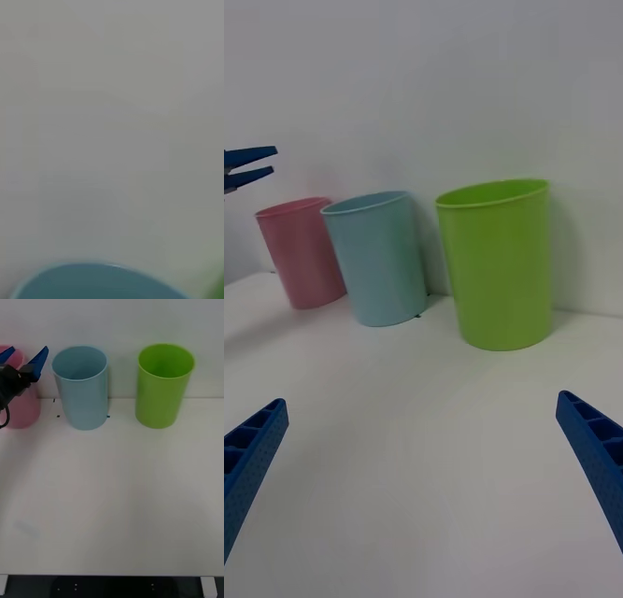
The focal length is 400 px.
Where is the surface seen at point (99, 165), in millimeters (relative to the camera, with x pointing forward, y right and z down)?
(343, -11, 14)

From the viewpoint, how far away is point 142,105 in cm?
34.6

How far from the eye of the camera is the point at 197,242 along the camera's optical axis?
0.426 meters

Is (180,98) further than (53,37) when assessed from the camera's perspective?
Yes

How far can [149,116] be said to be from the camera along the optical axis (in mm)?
353

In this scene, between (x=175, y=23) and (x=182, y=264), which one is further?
(x=182, y=264)

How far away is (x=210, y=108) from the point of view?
38.1 cm

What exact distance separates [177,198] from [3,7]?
0.767 ft

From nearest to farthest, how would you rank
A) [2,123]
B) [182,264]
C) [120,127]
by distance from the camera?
[2,123], [120,127], [182,264]

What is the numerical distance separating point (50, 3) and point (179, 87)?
134mm

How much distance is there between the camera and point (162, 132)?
36.3 centimetres

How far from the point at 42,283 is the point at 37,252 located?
2.9 centimetres

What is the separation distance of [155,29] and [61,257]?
0.211 m

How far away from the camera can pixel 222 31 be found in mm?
363

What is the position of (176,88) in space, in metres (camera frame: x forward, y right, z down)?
(0.357, 0.056, -0.052)

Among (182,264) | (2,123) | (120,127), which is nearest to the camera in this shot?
(2,123)

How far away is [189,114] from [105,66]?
3.81 inches

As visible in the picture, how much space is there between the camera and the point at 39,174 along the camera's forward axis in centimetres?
32.0

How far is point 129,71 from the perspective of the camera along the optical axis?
0.332 meters

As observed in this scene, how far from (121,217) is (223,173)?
11.9 centimetres

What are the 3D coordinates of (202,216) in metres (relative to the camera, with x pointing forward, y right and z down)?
(0.417, 0.093, 0.069)

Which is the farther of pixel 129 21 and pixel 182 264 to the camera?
pixel 182 264

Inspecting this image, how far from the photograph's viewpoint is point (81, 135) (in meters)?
0.327
